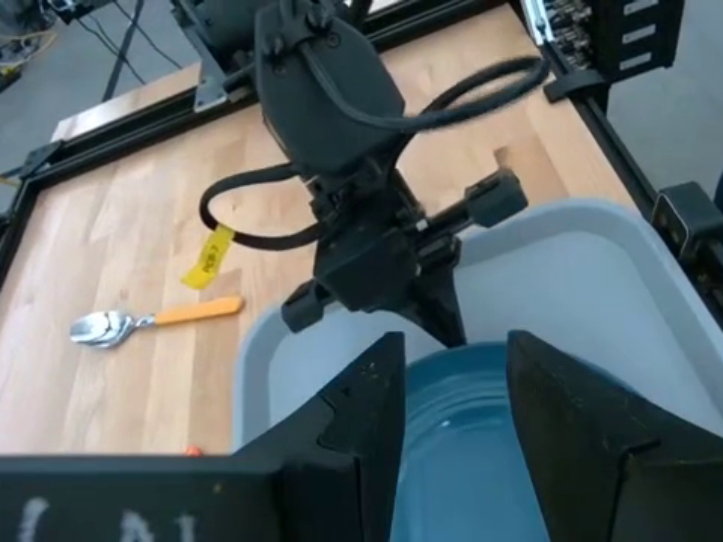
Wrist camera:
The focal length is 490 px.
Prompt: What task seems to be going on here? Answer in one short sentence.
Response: Two robot arms seem to be handling a blue dish at a gray tray.

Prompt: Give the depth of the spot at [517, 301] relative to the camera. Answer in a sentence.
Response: The camera is separated from the spot at [517, 301] by 37.7 centimeters.

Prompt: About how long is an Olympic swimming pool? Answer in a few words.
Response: 50 meters

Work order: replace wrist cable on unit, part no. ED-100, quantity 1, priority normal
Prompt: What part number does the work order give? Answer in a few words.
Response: ED-100

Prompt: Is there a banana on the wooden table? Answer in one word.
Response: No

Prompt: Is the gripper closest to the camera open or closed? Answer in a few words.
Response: It is open.

